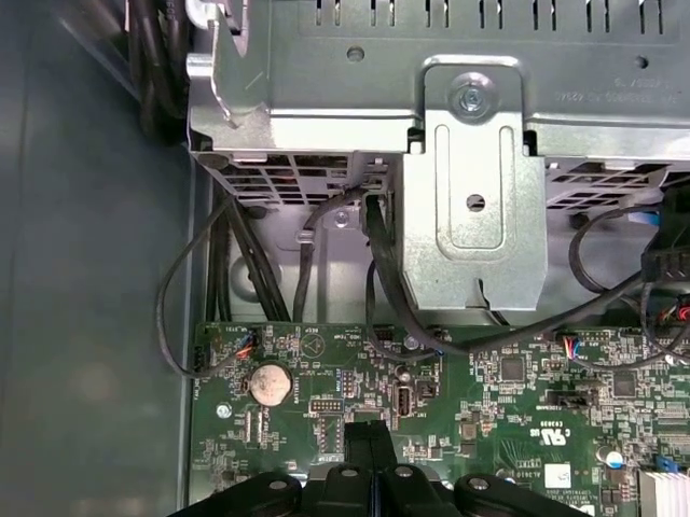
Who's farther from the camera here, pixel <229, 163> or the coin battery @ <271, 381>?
The coin battery @ <271, 381>.
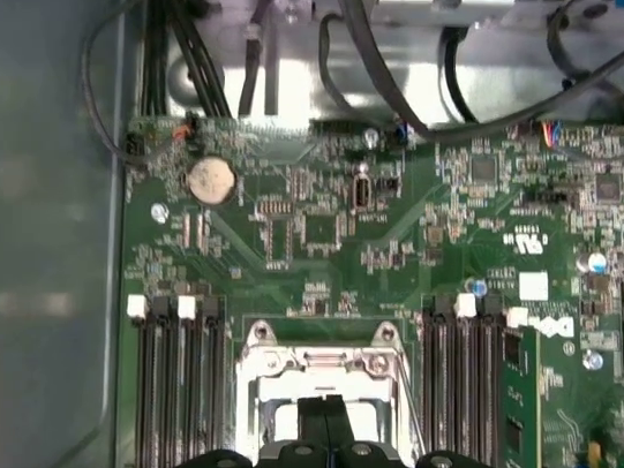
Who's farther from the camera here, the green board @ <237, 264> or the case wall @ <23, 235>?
The green board.
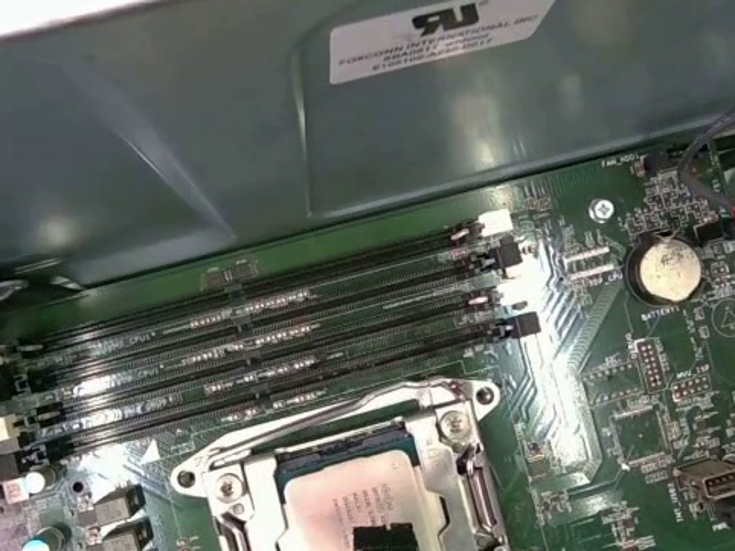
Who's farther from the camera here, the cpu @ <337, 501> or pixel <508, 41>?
The cpu @ <337, 501>.
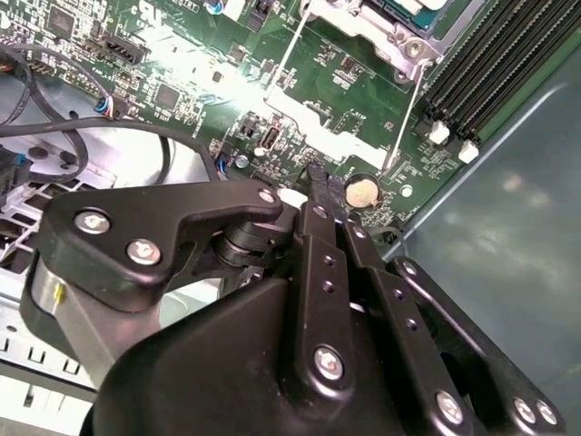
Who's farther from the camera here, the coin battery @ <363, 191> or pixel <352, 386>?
The coin battery @ <363, 191>.
